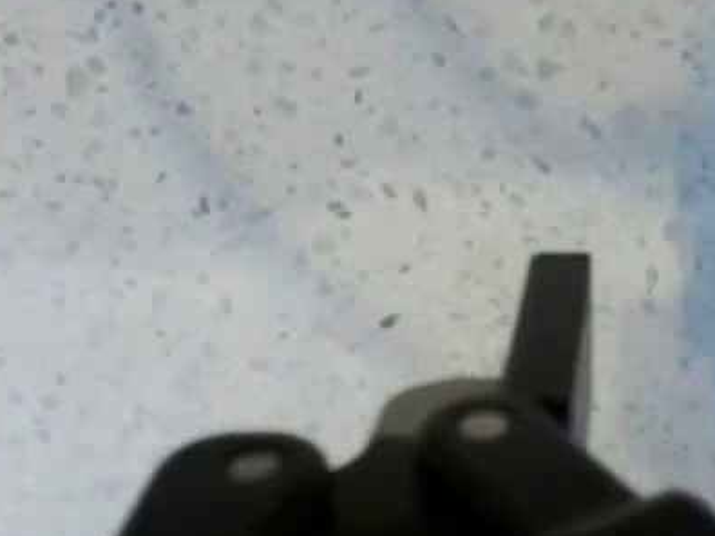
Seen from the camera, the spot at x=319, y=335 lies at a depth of 26.1cm.
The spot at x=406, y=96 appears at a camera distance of 23.5cm.
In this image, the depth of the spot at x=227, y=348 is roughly 26.6cm.
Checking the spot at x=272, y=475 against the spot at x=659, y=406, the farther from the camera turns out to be the spot at x=659, y=406.
